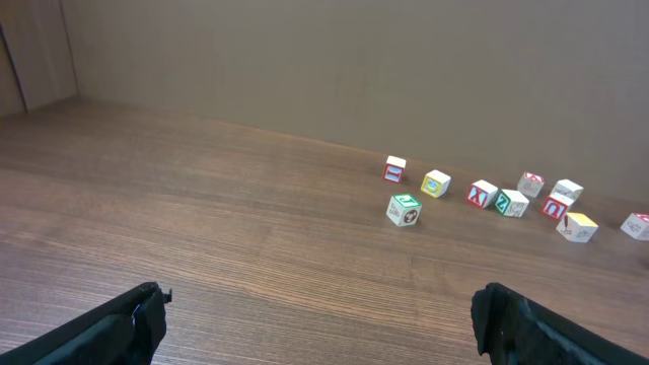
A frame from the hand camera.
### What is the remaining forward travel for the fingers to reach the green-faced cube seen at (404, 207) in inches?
The green-faced cube seen at (404, 207) lies ahead of the gripper tips, along the gripper axis, by 11.3 inches.

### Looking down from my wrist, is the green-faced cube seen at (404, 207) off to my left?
no

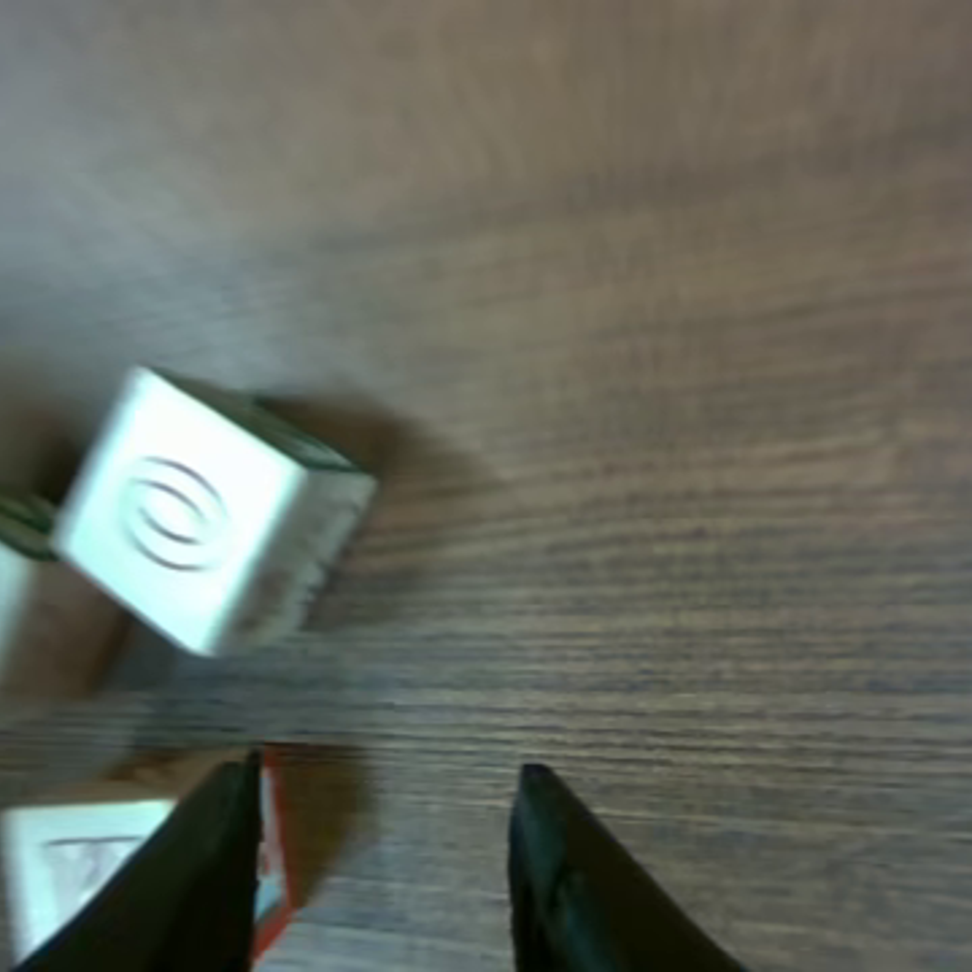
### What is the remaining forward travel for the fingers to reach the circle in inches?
The circle lies ahead of the gripper tips, along the gripper axis, by 1.4 inches.

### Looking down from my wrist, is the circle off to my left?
yes

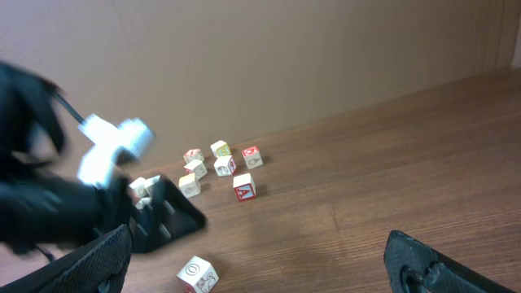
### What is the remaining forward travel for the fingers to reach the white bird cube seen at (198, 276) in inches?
The white bird cube seen at (198, 276) lies ahead of the gripper tips, along the gripper axis, by 5.0 inches.

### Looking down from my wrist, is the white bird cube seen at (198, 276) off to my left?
yes

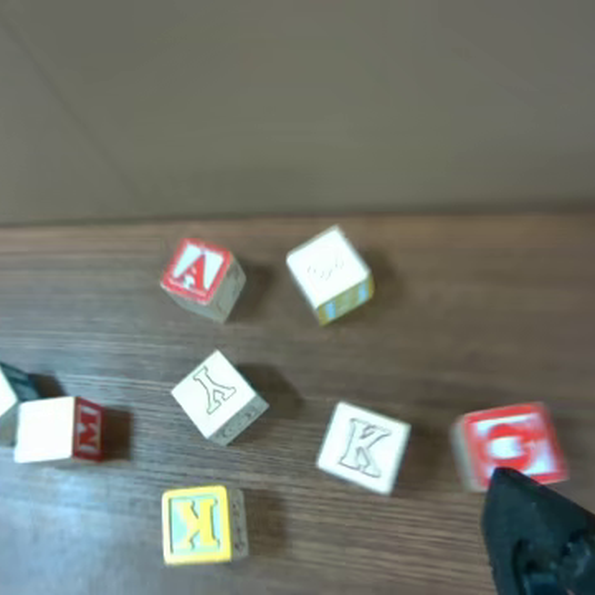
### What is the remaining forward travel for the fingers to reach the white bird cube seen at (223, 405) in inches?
The white bird cube seen at (223, 405) lies ahead of the gripper tips, along the gripper axis, by 5.0 inches.

